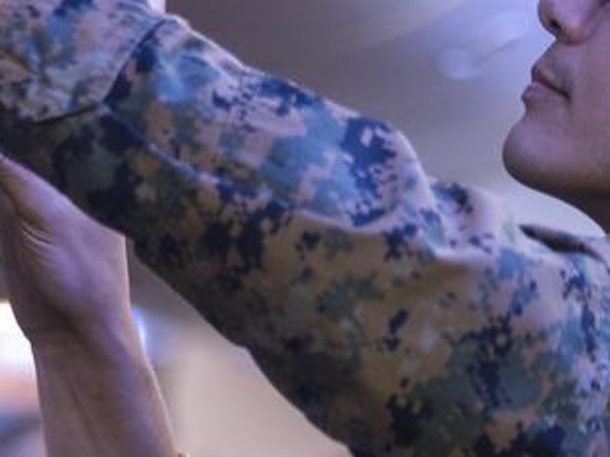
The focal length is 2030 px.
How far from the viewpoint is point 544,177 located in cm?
149

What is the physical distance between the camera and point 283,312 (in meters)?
1.11

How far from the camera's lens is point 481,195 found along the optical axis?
117cm

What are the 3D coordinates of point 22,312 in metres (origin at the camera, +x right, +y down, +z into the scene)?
(-0.23, 0.07, 1.65)

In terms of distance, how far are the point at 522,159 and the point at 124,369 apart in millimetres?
387

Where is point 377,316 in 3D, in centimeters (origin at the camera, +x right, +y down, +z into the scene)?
(4, 5, 110)

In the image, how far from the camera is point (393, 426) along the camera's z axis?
111 cm

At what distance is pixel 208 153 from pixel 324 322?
11 centimetres

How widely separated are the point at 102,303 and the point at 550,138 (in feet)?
1.29

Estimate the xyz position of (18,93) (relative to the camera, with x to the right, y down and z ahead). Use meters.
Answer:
(-0.16, -0.08, 1.16)

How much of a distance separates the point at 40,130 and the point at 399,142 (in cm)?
20

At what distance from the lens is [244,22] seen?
2281mm

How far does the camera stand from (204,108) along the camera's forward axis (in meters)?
1.14

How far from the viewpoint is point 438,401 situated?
1099mm

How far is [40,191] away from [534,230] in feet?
1.51

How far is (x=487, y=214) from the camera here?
115 centimetres

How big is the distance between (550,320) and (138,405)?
61 cm

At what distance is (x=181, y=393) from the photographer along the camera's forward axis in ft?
21.2
